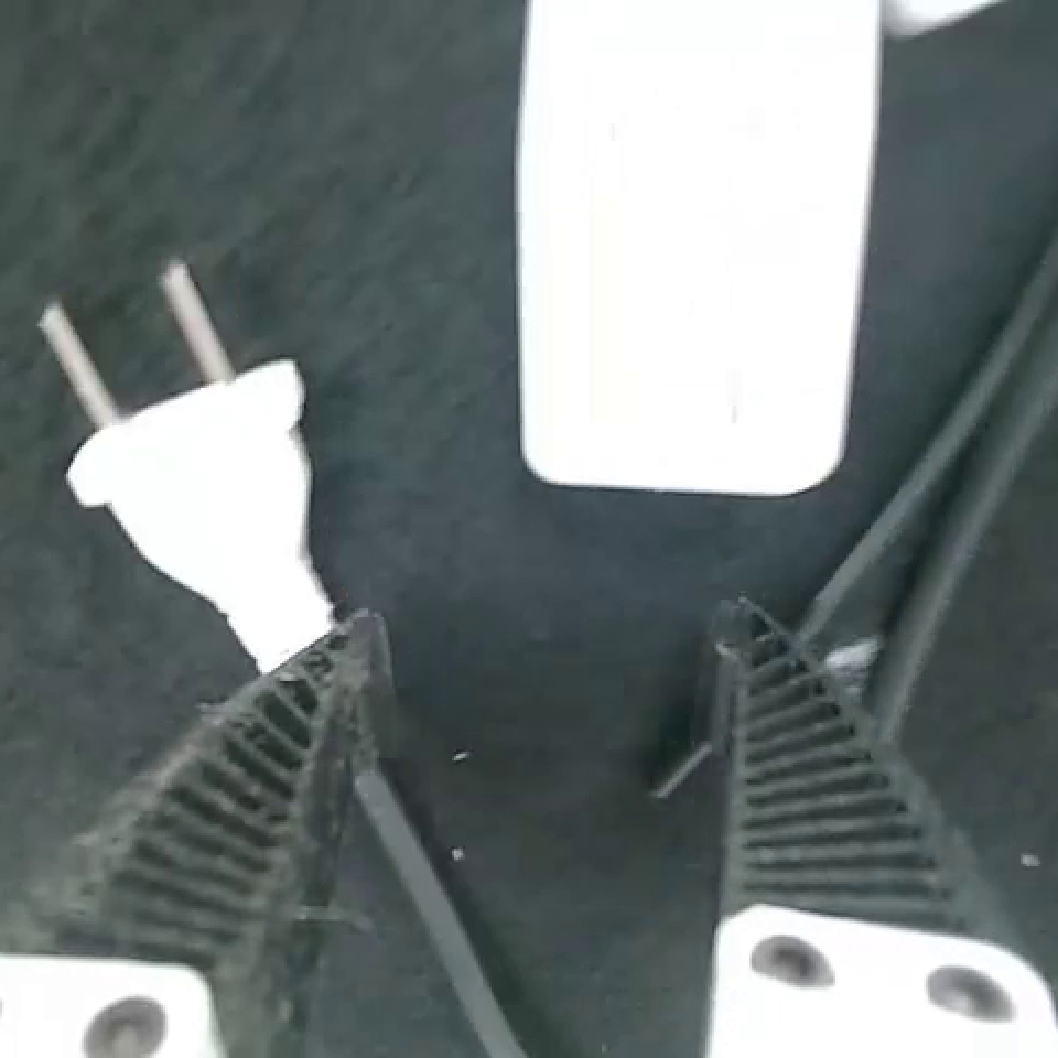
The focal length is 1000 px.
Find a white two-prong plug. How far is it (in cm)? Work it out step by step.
Pixel: (201, 474)
Edges: (74, 492), (304, 452)
Size in pixels = √((304 - 74)² + (492 - 452)²) = 233 px
True size ≈ 2.6 cm
Depth = focal length · true size / size in pixels = 1000 · 2.6 / 233 = 11.2 cm
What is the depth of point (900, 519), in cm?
12.8
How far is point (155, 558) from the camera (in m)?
0.12
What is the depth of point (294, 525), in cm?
12.0
